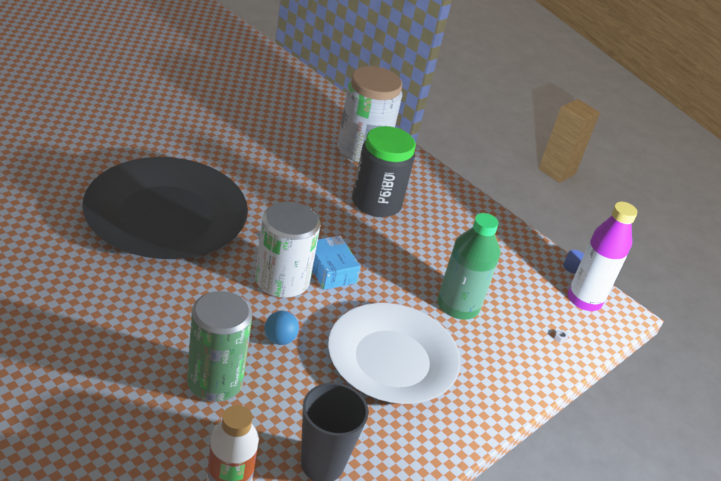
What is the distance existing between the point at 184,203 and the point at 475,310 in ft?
1.451

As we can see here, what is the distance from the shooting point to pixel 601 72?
3859mm

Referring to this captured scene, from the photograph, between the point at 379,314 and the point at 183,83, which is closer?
the point at 379,314

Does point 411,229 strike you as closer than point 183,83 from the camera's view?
Yes

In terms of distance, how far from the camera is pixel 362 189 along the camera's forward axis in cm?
134.9

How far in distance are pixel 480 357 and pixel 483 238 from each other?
156 mm

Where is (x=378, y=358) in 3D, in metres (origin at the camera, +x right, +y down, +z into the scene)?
(0.023, 0.149, 1.149)

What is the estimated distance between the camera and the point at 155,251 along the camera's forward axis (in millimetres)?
1214

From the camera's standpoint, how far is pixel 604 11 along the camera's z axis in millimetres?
3953

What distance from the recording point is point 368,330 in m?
1.181

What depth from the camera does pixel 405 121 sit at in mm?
2506

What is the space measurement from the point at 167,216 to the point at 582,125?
2.030m

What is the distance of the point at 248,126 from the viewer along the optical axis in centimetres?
149.7

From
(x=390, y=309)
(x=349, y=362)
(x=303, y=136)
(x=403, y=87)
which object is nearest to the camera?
(x=349, y=362)

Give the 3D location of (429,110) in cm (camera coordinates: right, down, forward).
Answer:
(25.5, -48.4, 338.9)

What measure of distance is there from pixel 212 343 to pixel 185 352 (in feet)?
0.428

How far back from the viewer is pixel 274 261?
116.6 centimetres
